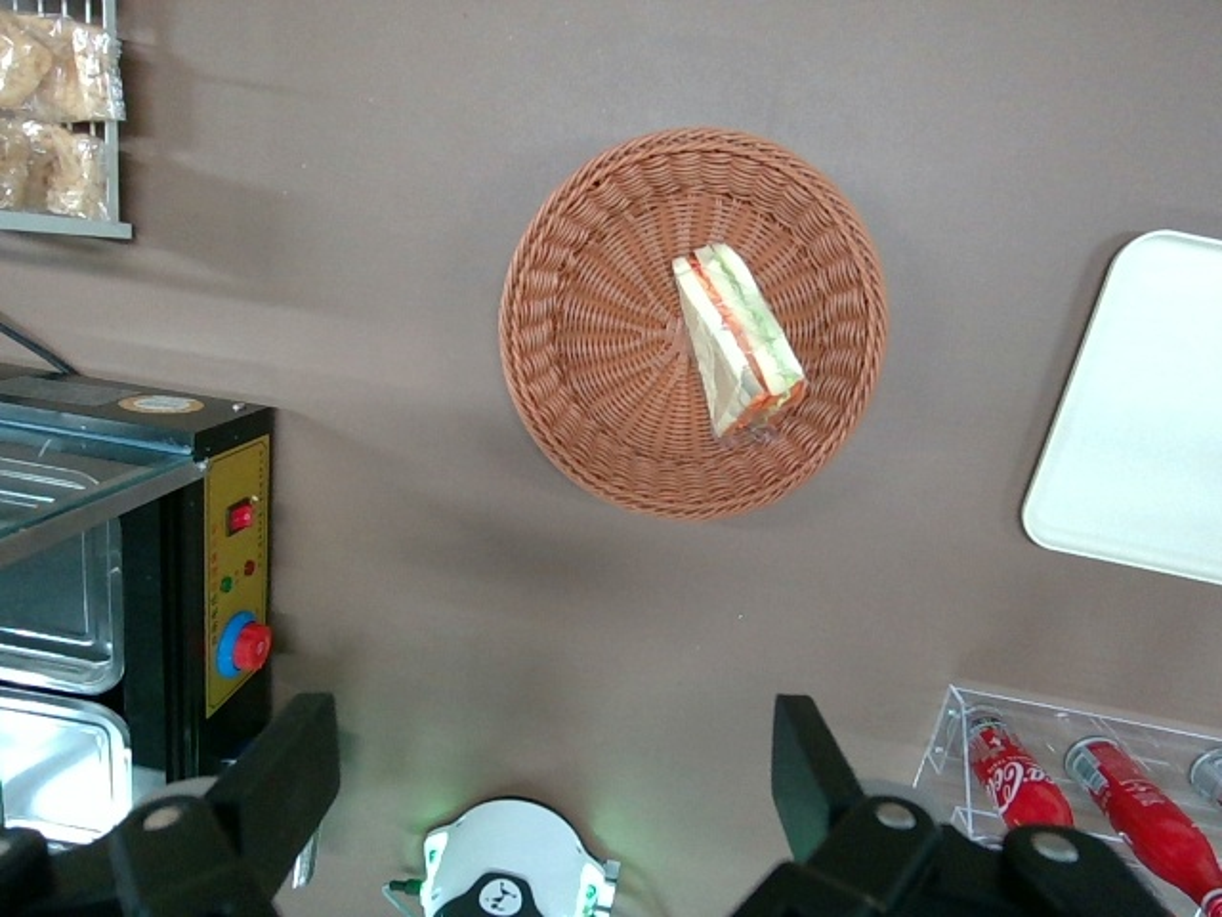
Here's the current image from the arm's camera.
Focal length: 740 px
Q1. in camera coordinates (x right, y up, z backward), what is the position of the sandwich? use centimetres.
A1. [8.2, 8.8, -51.7]

